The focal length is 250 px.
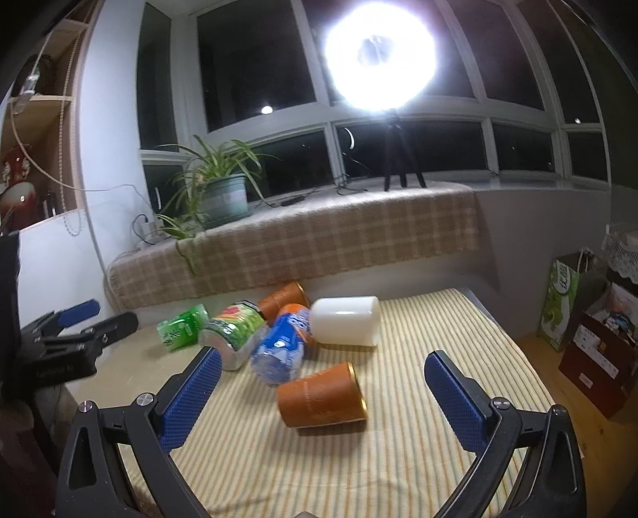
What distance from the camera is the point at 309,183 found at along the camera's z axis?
3.904ft

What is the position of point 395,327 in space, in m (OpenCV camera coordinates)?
(0.126, 0.086, 0.396)

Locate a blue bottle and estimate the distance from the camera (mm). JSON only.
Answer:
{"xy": [280, 348], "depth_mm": 306}

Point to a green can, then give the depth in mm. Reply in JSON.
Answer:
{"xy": [183, 327], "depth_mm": 434}

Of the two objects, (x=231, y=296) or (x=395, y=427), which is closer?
(x=395, y=427)

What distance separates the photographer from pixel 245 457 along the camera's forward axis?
0.696ft

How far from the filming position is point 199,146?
3.444 feet

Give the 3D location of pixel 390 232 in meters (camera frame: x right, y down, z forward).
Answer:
(0.135, -0.086, 0.454)

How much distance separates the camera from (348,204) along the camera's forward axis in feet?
1.448

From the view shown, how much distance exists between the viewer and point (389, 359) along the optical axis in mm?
329

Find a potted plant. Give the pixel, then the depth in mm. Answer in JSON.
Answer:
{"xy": [220, 199], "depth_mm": 561}

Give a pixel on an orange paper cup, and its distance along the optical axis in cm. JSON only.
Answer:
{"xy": [323, 397], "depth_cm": 22.0}

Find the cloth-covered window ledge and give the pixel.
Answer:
[319,246]

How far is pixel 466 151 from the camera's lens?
1060 mm

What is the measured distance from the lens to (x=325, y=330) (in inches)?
14.17

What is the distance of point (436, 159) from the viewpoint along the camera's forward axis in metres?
1.098

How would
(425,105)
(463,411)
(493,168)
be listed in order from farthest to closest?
(493,168) → (425,105) → (463,411)

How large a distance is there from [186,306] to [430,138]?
131.6 cm

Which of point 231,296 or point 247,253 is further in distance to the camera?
point 231,296

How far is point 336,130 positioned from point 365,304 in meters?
1.051

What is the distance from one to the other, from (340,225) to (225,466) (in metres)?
0.424

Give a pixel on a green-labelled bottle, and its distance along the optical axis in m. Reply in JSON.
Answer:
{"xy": [235, 332], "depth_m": 0.346}

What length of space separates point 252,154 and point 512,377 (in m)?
0.557
